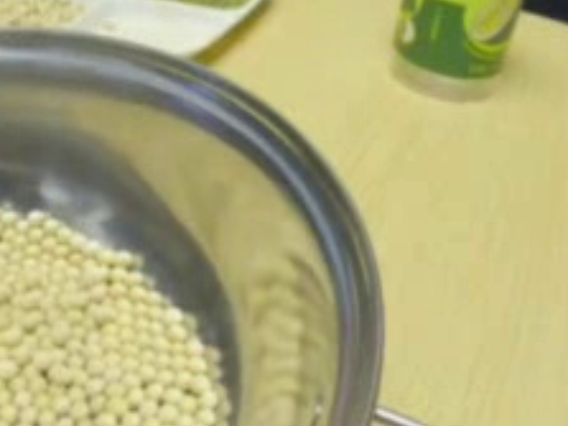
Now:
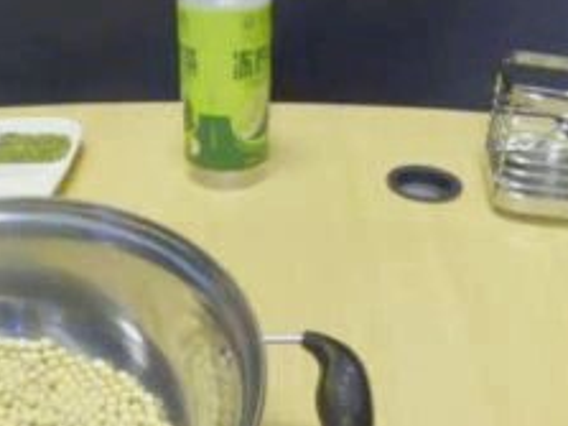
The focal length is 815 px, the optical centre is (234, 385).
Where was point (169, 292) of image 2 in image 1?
[277, 231]
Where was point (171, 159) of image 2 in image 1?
[375, 43]
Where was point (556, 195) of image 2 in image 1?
out of view
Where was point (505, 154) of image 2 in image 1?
out of view
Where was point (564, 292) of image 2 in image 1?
out of view
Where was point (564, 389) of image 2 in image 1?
out of view
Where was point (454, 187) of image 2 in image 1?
out of view
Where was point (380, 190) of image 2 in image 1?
out of view
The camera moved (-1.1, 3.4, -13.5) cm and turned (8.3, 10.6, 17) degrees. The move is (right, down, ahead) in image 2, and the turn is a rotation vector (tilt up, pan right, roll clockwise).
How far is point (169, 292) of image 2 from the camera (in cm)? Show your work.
Match in image 1: (277, 231)
Lens distortion: too large to triangulate
Depth by eye ~ 36.7 cm
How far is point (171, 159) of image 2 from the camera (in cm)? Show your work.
Match in image 1: (375, 43)
Lens distortion: too large to triangulate
Depth by eye ~ 61.1 cm
